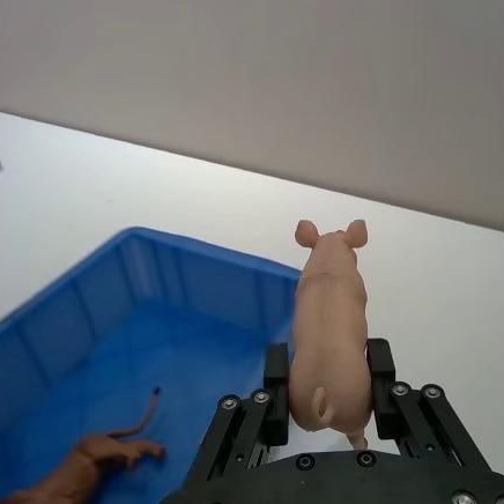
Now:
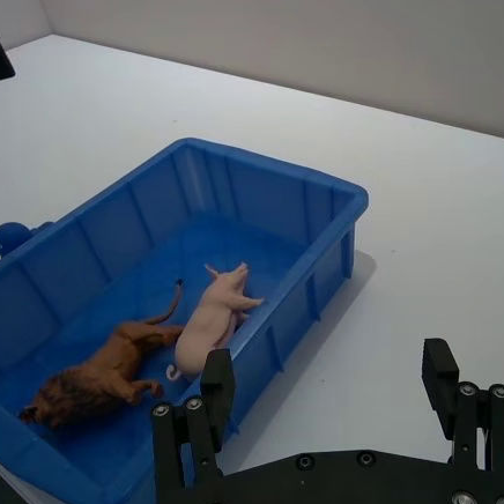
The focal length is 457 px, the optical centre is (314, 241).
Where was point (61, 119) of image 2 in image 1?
out of view
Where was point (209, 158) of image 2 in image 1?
[158, 248]
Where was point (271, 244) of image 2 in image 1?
[223, 332]
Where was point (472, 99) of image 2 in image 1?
[401, 181]
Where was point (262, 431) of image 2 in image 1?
out of view
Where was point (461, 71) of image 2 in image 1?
[391, 155]
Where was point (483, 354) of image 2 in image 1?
hidden
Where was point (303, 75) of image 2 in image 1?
[240, 155]
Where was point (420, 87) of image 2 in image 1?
[353, 168]
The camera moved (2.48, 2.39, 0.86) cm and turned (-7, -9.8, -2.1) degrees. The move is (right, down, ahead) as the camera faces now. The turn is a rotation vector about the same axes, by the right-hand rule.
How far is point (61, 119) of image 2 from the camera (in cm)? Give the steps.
Match in image 1: out of view, so can't triangulate
Depth ≈ 56.9 cm
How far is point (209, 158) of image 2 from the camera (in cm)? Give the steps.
Match in image 1: (158, 248)
Lens distortion: small
With the camera's turn undone = (158, 248) rotated by (7, 9.8, 2.1) degrees = (241, 189)
Parallax in x = 241 - 209 = 32 px
Pixels from centre = 241 - 314 = -73 px
Depth = (focal length · move right - pixels from centre · move ahead) / parallax = (457 · 2.48 - (-73) · 0.86) / 32 = (1133.36 - (-62.78)) / 32 = 1196.14 / 32 = 37.4 cm
